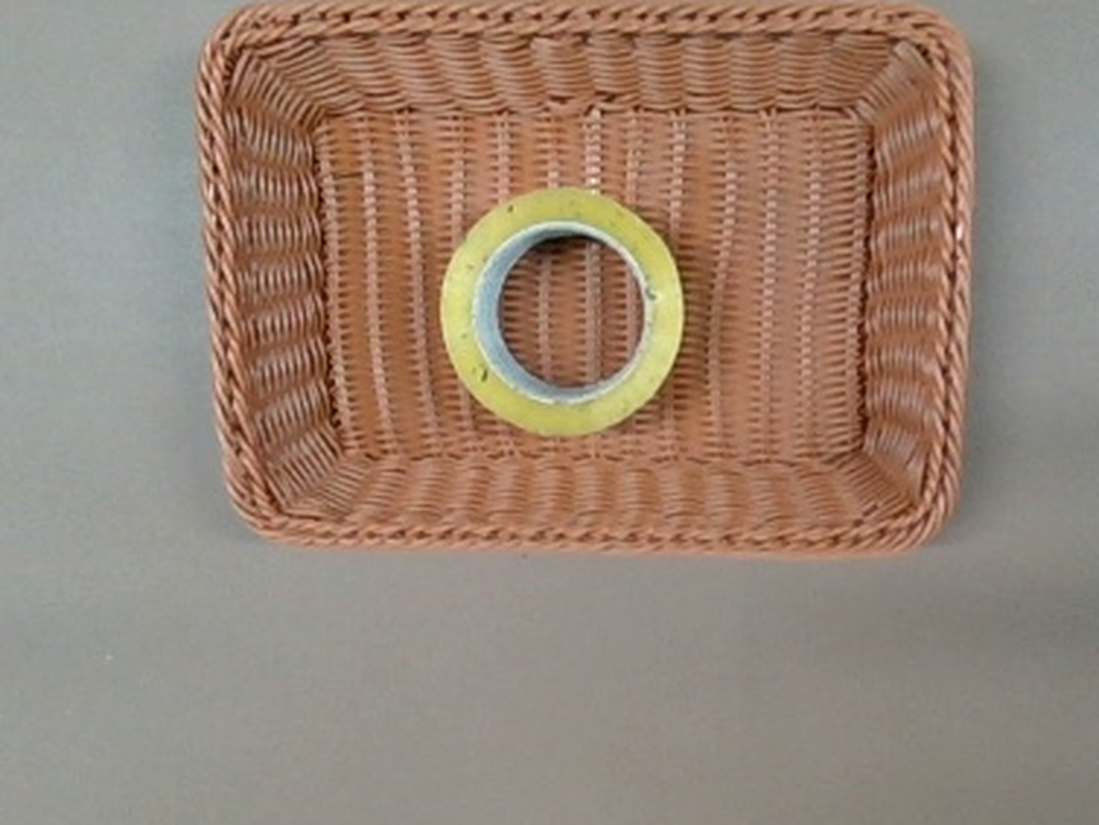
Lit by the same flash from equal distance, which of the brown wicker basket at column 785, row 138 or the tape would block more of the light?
The brown wicker basket.
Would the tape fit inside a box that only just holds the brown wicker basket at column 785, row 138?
Yes.
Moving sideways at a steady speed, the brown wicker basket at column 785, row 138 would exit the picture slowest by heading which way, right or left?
Left.
